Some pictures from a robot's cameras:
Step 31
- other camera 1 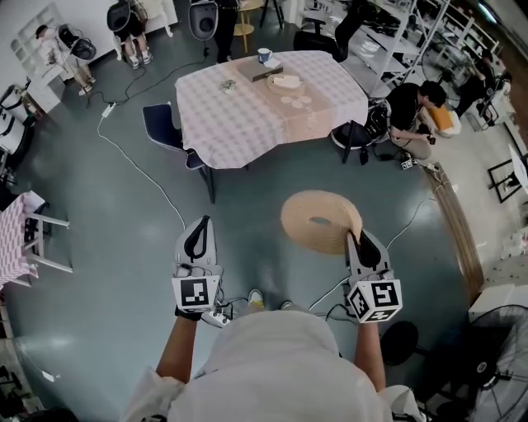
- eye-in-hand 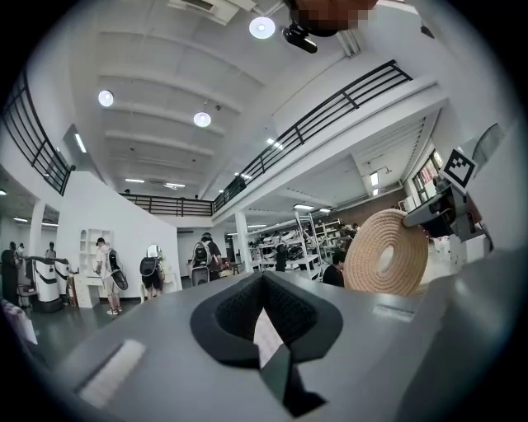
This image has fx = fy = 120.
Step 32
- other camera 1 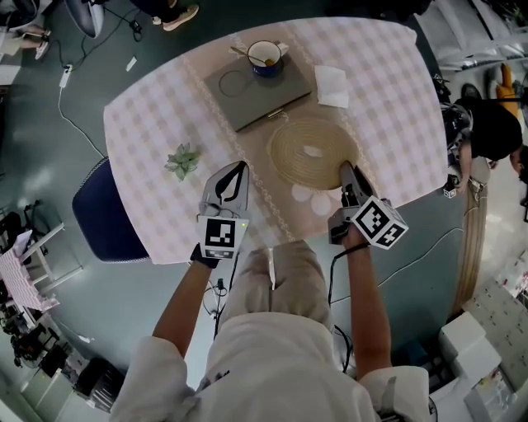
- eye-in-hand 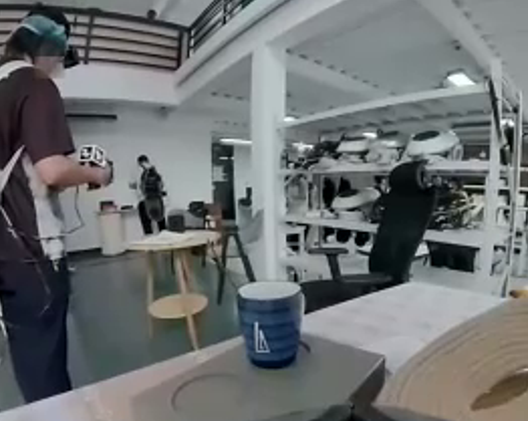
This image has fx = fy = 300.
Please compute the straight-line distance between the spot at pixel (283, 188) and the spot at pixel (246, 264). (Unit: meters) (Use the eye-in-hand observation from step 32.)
Approximately 0.83 m
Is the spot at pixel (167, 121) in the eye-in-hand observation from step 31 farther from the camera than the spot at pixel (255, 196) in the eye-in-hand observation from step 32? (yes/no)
Yes
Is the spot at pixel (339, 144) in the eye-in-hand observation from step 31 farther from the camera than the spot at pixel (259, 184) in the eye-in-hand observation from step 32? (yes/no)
No
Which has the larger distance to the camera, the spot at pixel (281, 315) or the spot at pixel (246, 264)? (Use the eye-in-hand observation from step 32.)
The spot at pixel (246, 264)
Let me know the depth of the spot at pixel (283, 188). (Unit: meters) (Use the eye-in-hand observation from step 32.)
Approximately 2.98 m
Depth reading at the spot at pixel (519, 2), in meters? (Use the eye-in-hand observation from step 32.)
Approximately 1.71 m
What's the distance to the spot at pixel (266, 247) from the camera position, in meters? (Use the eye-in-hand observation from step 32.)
Approximately 2.92 m
